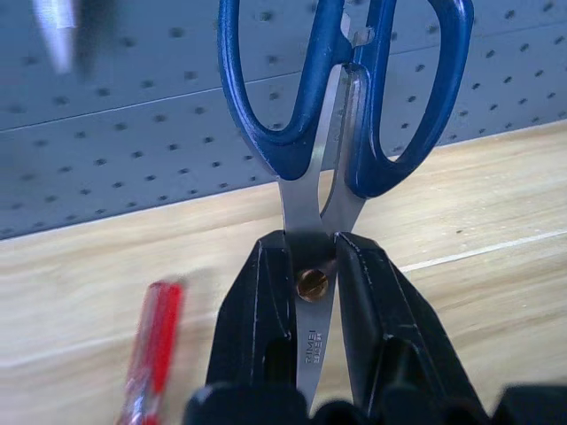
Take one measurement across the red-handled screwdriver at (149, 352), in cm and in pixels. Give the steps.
Physical size ≈ 2.4 cm
Endpoints: (133, 349), (172, 357)
Size in pixels = √((172 − 133)² + (357 − 349)²) = 40 px
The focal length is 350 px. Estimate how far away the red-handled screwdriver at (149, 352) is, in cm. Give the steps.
Depth = focal length × physical size / size in pixels = 350 × 2.4 / 40 = 21.0 cm
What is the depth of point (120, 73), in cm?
19.7
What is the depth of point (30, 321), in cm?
22.1
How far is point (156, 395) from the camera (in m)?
0.190
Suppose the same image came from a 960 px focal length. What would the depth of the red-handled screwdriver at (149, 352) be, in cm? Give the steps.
Depth = focal length × physical size / size in pixels = 960 × 2.4 / 40 = 57.6 cm
